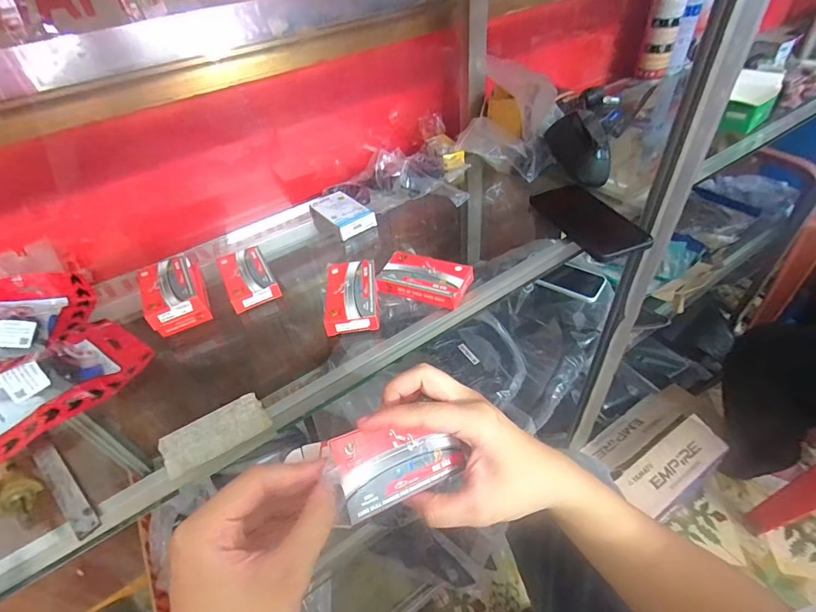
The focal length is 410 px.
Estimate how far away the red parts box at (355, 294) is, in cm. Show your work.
Edge pixels: (351, 261), (351, 333)
True size ≈ 8.1 cm
Size in the image = 333 - 261 = 72 px
Distance = focal length * true size / size in the image = 410 * 8.1 / 72 = 46.1 cm
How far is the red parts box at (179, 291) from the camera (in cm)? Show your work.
Edge pixels: (160, 261), (185, 331)
True size ≈ 8.8 cm
Size in the image = sqrt((185 - 160)^2 + (331 - 261)^2) = 74 px
Distance = focal length * true size / size in the image = 410 * 8.8 / 74 = 48.8 cm
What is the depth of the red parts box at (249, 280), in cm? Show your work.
Edge pixels: (235, 252), (258, 306)
True size ≈ 7.4 cm
Size in the image = sqrt((258 - 235)^2 + (306 - 252)^2) = 59 px
Distance = focal length * true size / size in the image = 410 * 7.4 / 59 = 51.4 cm
